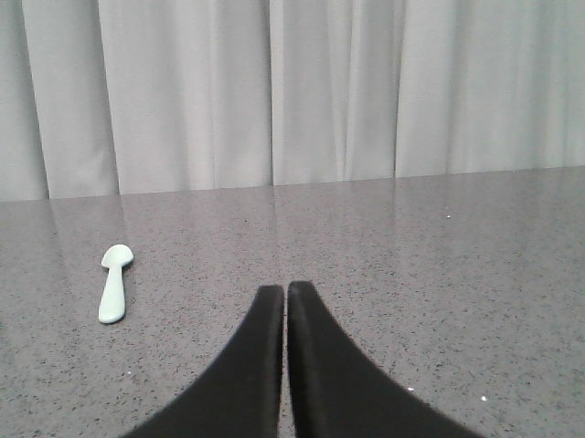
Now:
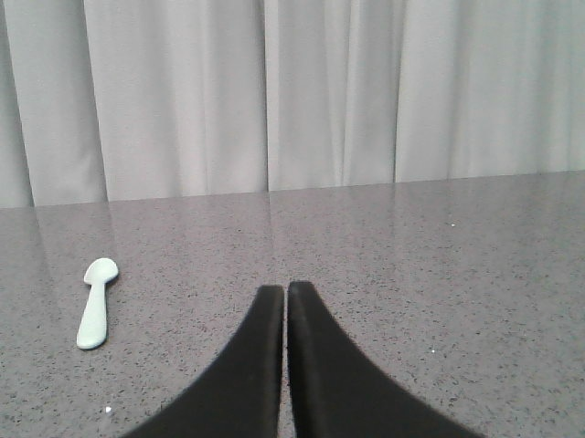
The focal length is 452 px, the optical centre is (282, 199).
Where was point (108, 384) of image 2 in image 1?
[128, 352]
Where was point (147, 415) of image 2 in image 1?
[165, 377]
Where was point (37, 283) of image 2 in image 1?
[58, 267]
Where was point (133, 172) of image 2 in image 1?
[144, 167]
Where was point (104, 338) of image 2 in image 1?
[123, 313]
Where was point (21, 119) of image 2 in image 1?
[38, 116]
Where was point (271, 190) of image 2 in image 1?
[276, 184]
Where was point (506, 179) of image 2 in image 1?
[503, 174]
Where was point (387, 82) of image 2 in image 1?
[387, 81]
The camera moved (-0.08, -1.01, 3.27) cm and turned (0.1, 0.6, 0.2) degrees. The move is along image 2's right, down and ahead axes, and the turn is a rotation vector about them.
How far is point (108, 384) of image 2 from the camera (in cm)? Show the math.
In image 1: (128, 352)
Lens distortion: small
Corrected for the turn = (128, 352) rotated by (-0.1, -0.6, -0.2) degrees = (123, 354)
Parallax in y = 354 − 384 = -30 px
Pixels from centre = 354 − 199 = 155 px
Depth = (focal length × move down − pixels from centre × move ahead) ÷ parallax = (452 × (-1.01) − 155 × 3.27) ÷ (-30) = (-456.52 − 506.85) ÷ (-30) = -963.37 ÷ (-30) = 32.1 cm
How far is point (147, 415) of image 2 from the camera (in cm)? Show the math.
In image 1: (165, 377)
Lens distortion: small
Corrected for the turn = (165, 377) rotated by (-0.1, -0.6, -0.2) degrees = (160, 379)
Parallax in y = 379 − 415 = -36 px
Pixels from centre = 379 − 199 = 180 px
Depth = (focal length × move down − pixels from centre × move ahead) ÷ parallax = (452 × (-1.01) − 180 × 3.27) ÷ (-36) = (-456.52 − 588.6) ÷ (-36) = -1045.12 ÷ (-36) = 29.0 cm
